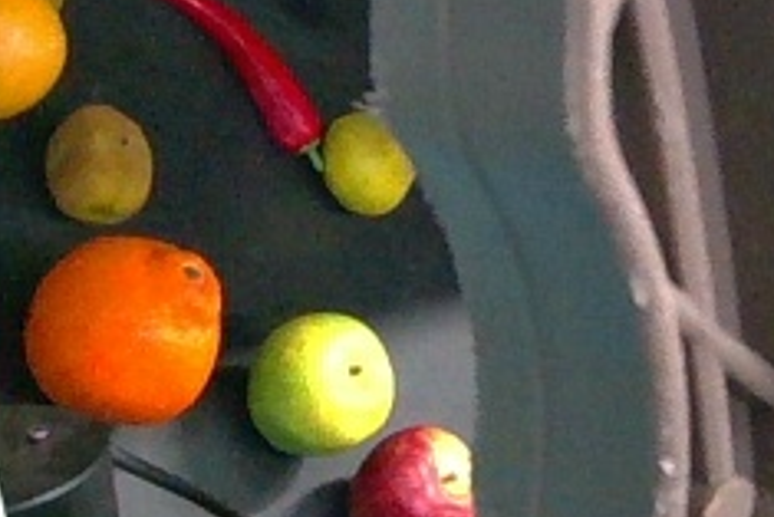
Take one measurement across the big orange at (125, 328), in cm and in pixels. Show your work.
Real span ≈ 9.0 cm
Endpoints: (33, 298), (214, 358)
Span in pixels = √((214 − 33)² + (358 − 298)²) = 191 px
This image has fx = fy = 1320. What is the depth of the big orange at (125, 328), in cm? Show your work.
Depth = focal length × real span ÷ span in pixels = 1320 × 9.0 ÷ 191 = 62.2 cm
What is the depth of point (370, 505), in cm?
73.6
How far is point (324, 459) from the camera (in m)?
0.763
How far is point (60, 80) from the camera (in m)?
0.747
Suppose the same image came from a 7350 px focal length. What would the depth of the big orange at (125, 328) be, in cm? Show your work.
Depth = focal length × real span ÷ span in pixels = 7350 × 9.0 ÷ 191 = 346.3 cm
